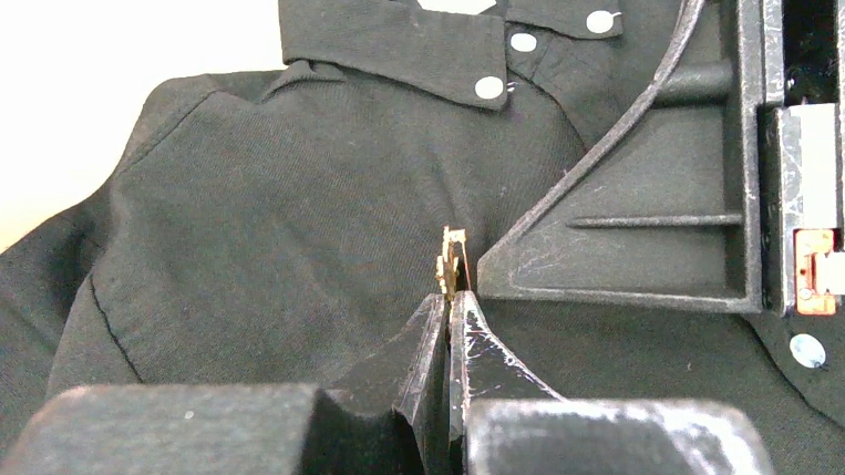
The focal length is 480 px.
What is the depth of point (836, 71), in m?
0.105
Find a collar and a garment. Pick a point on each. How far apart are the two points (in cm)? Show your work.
Collar: pixel (435, 51), depth: about 21.1 cm
Garment: pixel (236, 268), depth: about 16.1 cm
Difference across the image: about 11.1 cm
Depth difference = 21.1 - 16.1 = 5.0 cm
Straight-line distance = sqrt(difference across the image^2 + depth difference^2) = sqrt(11.1^2 + 5.0^2) = 12.2 cm
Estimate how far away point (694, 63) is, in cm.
12.7
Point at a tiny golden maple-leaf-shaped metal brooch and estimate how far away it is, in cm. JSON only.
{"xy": [451, 272], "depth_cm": 14.6}
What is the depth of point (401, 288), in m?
0.170
